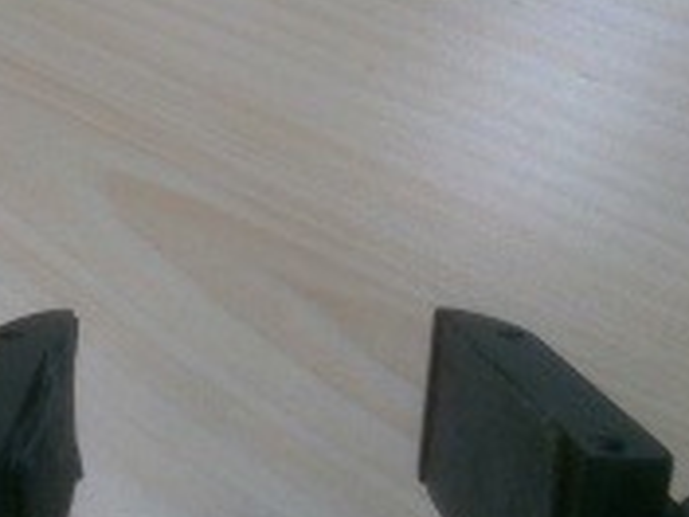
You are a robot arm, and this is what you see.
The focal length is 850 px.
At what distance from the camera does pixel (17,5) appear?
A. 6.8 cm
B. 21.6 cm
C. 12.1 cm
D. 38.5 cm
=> B
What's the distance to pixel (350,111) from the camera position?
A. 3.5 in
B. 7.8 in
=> B
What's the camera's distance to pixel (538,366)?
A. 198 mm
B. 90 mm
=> B
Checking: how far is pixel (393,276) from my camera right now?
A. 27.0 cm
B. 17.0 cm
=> B
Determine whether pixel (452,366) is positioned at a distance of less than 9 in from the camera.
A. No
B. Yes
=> B
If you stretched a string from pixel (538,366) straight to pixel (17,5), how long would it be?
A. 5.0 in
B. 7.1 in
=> B
